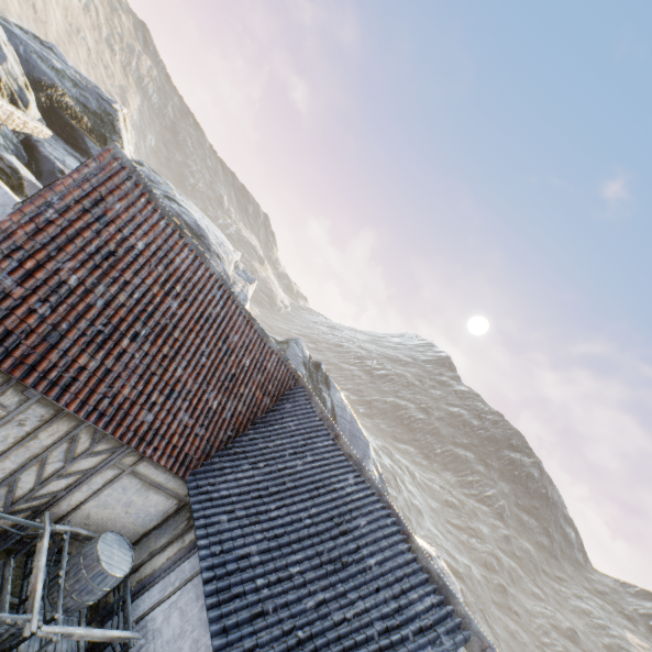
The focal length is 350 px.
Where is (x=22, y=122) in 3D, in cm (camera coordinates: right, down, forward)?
(-1376, -920, 1570)

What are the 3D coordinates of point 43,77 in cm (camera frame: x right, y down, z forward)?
(-1511, -1326, 1856)

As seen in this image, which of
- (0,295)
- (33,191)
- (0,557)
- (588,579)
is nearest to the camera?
(0,295)

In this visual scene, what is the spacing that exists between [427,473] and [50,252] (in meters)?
82.4

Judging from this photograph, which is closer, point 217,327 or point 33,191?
point 217,327

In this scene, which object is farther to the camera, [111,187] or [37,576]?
[111,187]

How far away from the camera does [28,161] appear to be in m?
16.2

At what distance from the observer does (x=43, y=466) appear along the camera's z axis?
235 inches

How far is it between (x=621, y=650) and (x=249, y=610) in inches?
3441

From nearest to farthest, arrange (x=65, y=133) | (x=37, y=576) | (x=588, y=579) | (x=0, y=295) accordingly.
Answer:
(x=0, y=295) < (x=37, y=576) < (x=65, y=133) < (x=588, y=579)

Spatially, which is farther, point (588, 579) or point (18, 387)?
point (588, 579)

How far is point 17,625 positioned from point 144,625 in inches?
95.2

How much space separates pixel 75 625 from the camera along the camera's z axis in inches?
253

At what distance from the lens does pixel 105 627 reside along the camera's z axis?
6.85m

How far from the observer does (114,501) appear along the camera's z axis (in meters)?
7.01

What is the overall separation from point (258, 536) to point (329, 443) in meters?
2.99

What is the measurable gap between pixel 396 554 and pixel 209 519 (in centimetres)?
365

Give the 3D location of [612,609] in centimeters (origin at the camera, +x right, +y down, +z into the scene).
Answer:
(5820, 5766, 7237)

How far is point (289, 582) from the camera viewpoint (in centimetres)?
599

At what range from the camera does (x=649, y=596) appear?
7971cm

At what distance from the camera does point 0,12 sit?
229 feet

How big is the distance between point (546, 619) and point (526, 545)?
1905 centimetres

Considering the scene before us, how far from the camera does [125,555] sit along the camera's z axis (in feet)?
23.0
